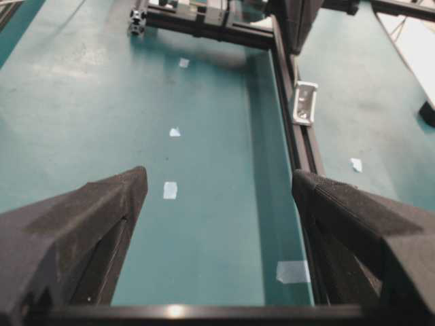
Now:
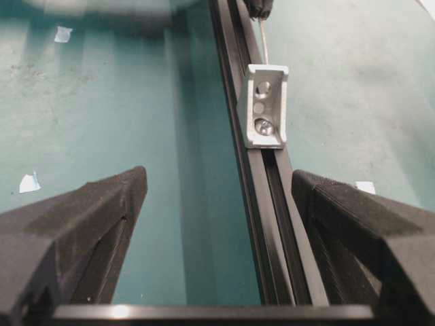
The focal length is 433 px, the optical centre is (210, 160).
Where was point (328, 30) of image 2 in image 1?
[344, 78]
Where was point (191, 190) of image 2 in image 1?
[258, 148]
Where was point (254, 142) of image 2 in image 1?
[296, 120]
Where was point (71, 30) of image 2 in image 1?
[188, 60]
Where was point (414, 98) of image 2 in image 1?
[395, 122]
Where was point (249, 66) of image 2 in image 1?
[297, 81]
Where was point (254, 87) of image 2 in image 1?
[299, 93]
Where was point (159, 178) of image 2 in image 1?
[241, 140]
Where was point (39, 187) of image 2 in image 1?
[179, 135]
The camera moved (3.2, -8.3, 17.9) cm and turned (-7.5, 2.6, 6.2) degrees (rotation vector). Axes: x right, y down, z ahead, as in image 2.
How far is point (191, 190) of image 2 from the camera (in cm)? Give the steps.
Match in image 1: (258, 148)
Lens distortion: small
With the camera's turn undone = (258, 148) rotated by (7.5, -2.6, -6.2) degrees = (234, 87)
Disparity in y = 87 - 190 = -103 px
Pixels from centre = 87 - 160 = -73 px
Depth = (focal length · move down - pixels from centre · move ahead) / disparity = (433 · (-8.3) - (-73) · 17.9) / (-103) = (-3593.9 - (-1306.7)) / (-103) = -2287.2 / (-103) = 22.2 cm
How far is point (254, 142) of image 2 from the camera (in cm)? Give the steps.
Match in image 1: (296, 120)
Lens distortion: small
With the camera's turn undone = (296, 120) rotated by (7.5, -2.6, -6.2) degrees = (269, 54)
Disparity in y = 54 - 142 = -88 px
Pixels from centre = 54 - 160 = -106 px
Depth = (focal length · move down - pixels from centre · move ahead) / disparity = (433 · (-8.3) - (-106) · 17.9) / (-88) = (-3593.9 - (-1897.4)) / (-88) = -1696.5 / (-88) = 19.3 cm
